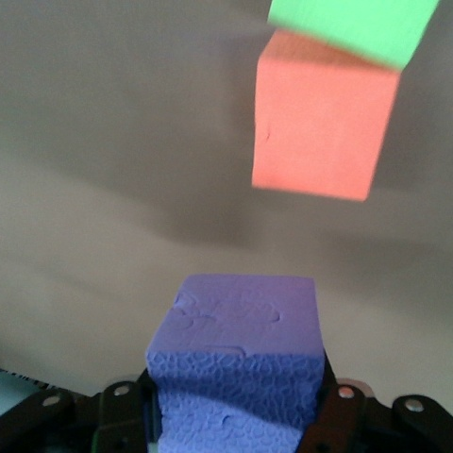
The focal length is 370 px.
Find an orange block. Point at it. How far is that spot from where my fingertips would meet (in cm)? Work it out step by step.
Where the fingertips would meet: at (244, 368), depth ~ 16.4 cm
Orange block: at (324, 99), depth ~ 15.6 cm
Forward = object depth - fingertip depth = 15.6 - 16.4 = -0.8 cm
Right of the fingertips ~ 3.5 cm
Down from the fingertips ~ -11.8 cm
Distance = sqrt(forward**2 + right**2 + down**2) = sqrt((-0.8)**2 + 3.5**2 + (-11.8)**2) = 12.3 cm
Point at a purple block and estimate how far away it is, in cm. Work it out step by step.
Location: (236, 356)
Edges: (147, 364), (324, 362)
Size in the image = sqrt((324 - 147)**2 + (364 - 362)**2) = 177 px
True size ~ 5.6 cm
Depth = focal length * true size / size in the image = 370 * 5.6 / 177 = 11.7 cm
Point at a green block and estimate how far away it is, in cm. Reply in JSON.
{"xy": [382, 30], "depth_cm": 13.6}
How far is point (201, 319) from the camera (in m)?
0.134
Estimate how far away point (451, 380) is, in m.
0.361
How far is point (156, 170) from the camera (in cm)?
26.1
